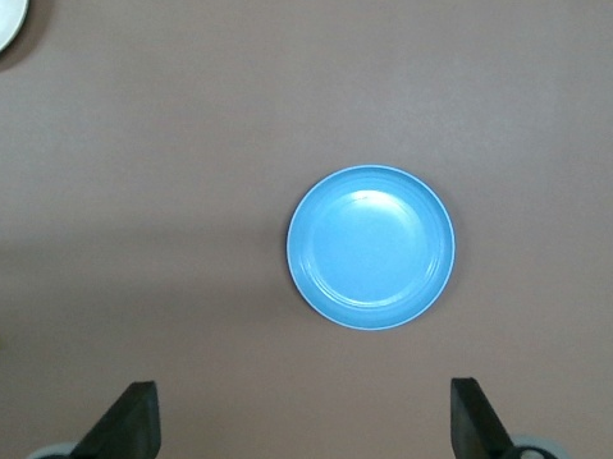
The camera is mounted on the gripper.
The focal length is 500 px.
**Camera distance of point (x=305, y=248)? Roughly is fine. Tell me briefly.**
The z-distance from the camera to point (x=305, y=248) is 60 centimetres.

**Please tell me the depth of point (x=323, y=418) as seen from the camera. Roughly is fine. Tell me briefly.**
The picture puts point (x=323, y=418) at a depth of 64 centimetres.

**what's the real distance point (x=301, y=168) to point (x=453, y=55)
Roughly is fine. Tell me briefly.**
The distance from point (x=301, y=168) to point (x=453, y=55) is 23 centimetres.

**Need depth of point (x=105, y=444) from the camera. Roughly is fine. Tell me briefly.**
The distance between the lens and point (x=105, y=444) is 12 centimetres.

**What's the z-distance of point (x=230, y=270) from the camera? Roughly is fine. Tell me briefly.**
Along the camera's viewing axis, point (x=230, y=270) is 62 centimetres out.

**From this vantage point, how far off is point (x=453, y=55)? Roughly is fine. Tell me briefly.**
By my estimate, point (x=453, y=55) is 57 centimetres from the camera.

